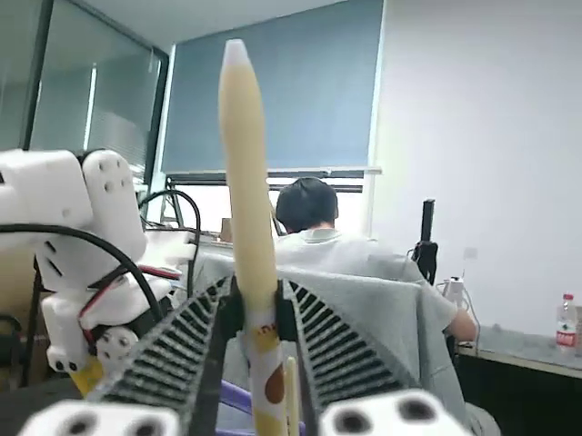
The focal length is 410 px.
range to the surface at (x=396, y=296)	0.62 m
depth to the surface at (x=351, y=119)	2.38 m
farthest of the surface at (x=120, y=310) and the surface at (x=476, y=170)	the surface at (x=476, y=170)
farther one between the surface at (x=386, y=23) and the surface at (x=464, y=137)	the surface at (x=386, y=23)
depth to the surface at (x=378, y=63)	2.35 m
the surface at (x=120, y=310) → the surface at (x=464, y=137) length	2.13 m
